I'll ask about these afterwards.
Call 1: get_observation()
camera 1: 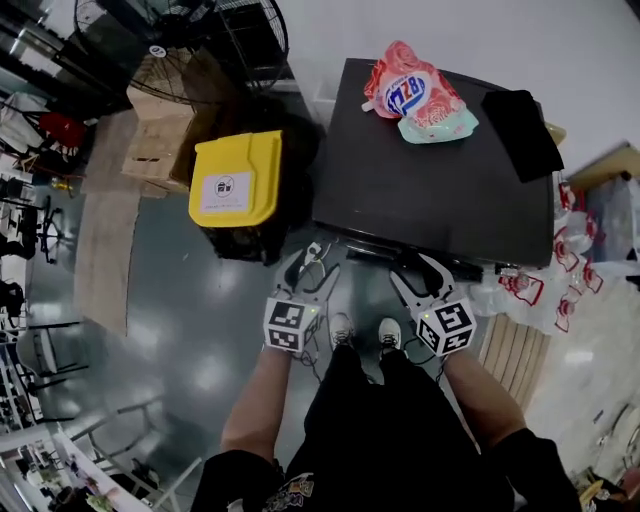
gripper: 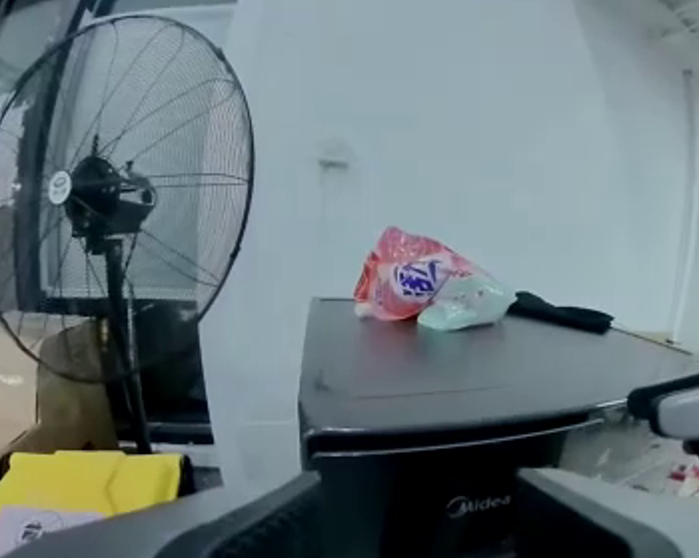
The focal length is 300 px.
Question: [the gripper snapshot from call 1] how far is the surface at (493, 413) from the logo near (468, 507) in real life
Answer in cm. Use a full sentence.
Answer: Taking depth into account, the logo near (468, 507) and the surface at (493, 413) are 6.2 centimetres apart.

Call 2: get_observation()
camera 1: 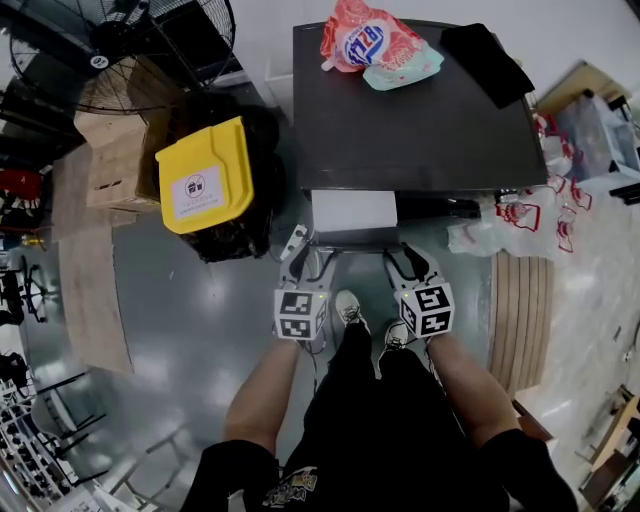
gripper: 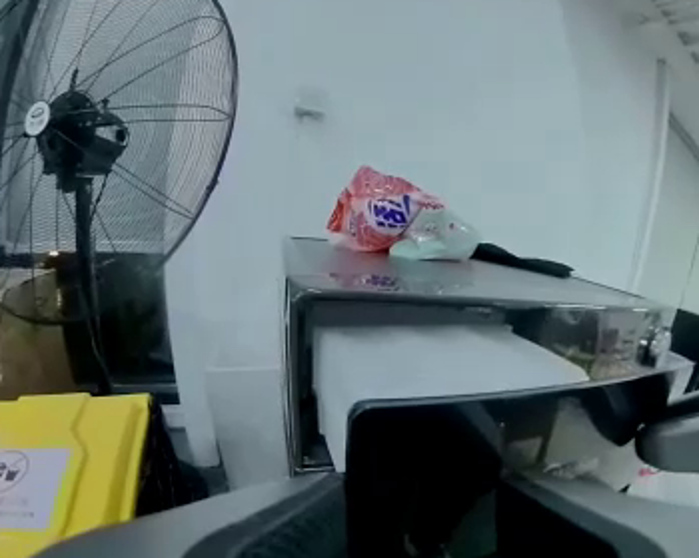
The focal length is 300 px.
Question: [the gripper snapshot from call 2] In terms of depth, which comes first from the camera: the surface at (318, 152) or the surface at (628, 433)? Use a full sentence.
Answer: In the comparison between the surface at (318, 152) and the surface at (628, 433), the closer to the camera is the surface at (628, 433).

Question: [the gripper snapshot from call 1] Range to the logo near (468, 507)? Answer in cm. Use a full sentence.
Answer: The photo places the logo near (468, 507) at a depth of 13.4 centimetres.

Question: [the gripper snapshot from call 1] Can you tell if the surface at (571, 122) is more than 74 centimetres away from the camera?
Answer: yes

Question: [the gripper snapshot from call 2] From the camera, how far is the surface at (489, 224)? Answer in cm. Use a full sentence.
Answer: The surface at (489, 224) has a depth from the camera of 106.8 centimetres.

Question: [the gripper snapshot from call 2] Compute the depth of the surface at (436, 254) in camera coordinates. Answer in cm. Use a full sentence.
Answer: The camera is separated from the surface at (436, 254) by 44.9 centimetres.

